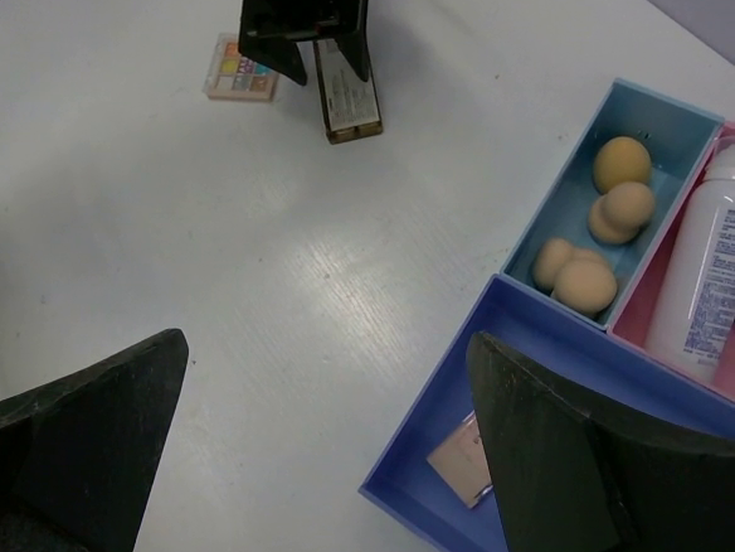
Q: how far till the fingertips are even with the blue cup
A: There isn't a blue cup in this view.
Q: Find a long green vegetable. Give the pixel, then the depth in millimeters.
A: I don't see a long green vegetable.
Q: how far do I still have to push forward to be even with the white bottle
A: 120mm more.
